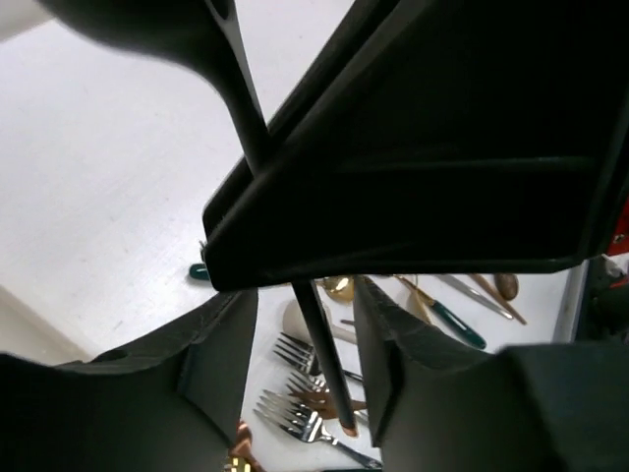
From the lens, the spot at (63, 280) is about 12.5 inches away.
In the real scene, the spot at (511, 327) and the spot at (216, 43) are separated by 20.6 inches, point to point.
Comparing the spot at (28, 108) with the spot at (388, 70), the nearer to the camera is the spot at (388, 70).
A straight line from the spot at (388, 70) to the spot at (213, 395) would be 3.2 inches long.
Between the spot at (14, 216) and the spot at (511, 327), the one that lies farther from the camera is the spot at (511, 327).
From the spot at (14, 216) to the spot at (28, 108) it is 4.4 inches.
